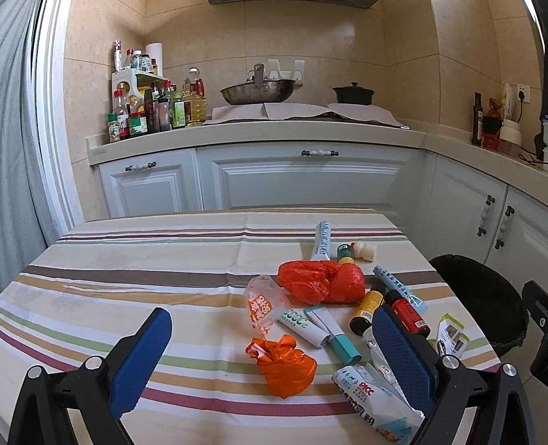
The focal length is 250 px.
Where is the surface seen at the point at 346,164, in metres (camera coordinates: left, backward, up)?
(-0.241, -0.790, 0.196)

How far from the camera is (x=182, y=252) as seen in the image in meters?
0.377

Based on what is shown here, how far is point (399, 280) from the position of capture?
297 mm

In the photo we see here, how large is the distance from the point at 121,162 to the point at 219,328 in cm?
75.4

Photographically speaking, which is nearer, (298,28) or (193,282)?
(193,282)

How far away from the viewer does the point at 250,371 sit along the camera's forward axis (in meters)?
0.189

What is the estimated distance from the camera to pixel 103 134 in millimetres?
755

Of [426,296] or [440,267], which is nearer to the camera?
[426,296]

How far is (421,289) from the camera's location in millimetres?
276

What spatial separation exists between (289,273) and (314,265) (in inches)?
1.11

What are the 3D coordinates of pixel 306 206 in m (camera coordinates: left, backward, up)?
(-0.110, -0.847, 0.057)

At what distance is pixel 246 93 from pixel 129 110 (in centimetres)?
46.8

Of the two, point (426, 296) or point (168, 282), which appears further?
point (168, 282)

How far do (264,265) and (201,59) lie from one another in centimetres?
124.1

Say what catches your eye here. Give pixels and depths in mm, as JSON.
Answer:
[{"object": "bin", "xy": [477, 293], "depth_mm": 418}, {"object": "printed white wrapper", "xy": [372, 406], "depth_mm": 131}, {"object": "striped tablecloth", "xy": [125, 285], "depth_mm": 296}, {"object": "small orange bag", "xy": [285, 368], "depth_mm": 159}, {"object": "bigger red bag", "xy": [320, 281], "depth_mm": 262}]

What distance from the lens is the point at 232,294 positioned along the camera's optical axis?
28.5 centimetres

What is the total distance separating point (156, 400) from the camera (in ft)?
0.495

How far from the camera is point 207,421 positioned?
14.0 centimetres
